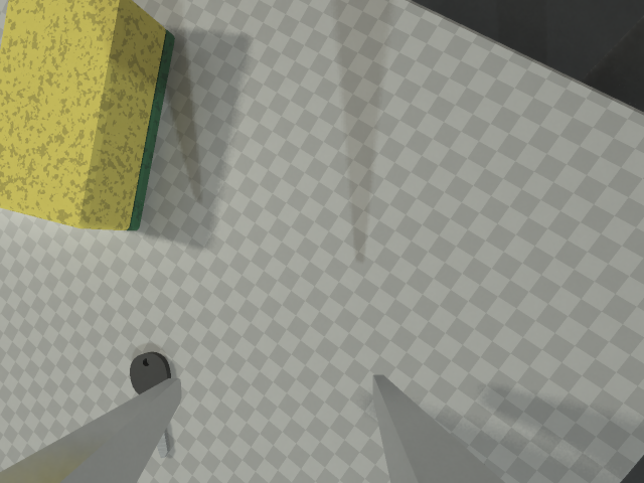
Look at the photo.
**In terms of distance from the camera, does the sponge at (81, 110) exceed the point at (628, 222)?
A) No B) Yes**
B)

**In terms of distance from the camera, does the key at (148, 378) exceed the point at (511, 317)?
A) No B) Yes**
B)

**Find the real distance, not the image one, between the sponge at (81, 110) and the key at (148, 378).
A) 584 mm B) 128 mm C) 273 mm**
B)

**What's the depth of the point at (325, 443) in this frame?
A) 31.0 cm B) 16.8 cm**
B)

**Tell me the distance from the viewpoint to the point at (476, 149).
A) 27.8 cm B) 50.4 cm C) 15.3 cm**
C)

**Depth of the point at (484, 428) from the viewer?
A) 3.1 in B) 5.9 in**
B)

